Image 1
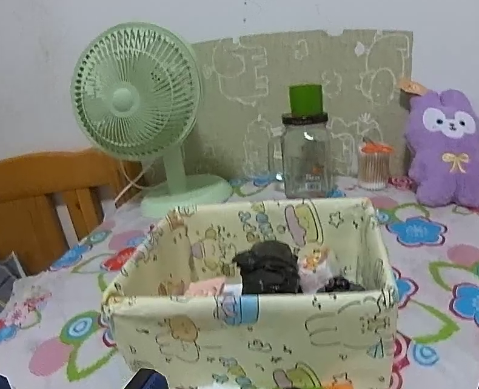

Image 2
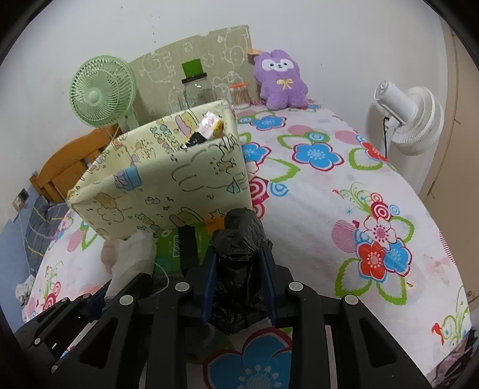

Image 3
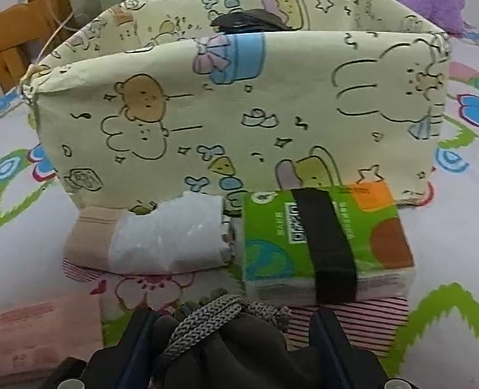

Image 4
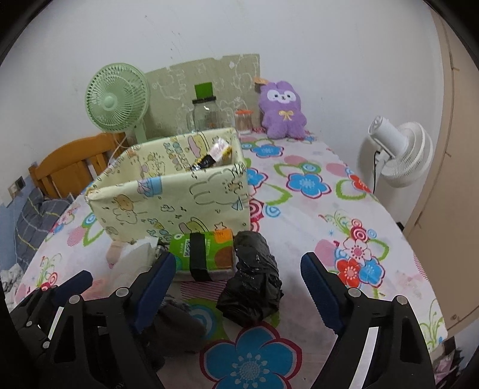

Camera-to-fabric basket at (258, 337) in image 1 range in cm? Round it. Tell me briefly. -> About 22 cm.
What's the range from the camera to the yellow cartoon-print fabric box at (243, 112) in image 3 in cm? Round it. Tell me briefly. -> Estimated at 15 cm.
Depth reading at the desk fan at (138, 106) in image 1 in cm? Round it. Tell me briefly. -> 51 cm or so.
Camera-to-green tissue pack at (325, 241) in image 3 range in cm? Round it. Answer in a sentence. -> I'd estimate 15 cm.
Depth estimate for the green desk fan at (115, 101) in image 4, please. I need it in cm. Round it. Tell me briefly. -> 35 cm, roughly.
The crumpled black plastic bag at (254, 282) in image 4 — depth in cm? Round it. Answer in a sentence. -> The depth is 14 cm.
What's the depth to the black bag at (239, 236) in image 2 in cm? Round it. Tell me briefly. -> 12 cm from the camera.
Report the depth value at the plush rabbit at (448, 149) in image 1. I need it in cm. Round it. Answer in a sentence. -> I'd say 51 cm.
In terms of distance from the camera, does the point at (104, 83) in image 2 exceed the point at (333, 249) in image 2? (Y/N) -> Y
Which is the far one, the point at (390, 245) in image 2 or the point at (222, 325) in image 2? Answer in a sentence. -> I think the point at (390, 245) in image 2.
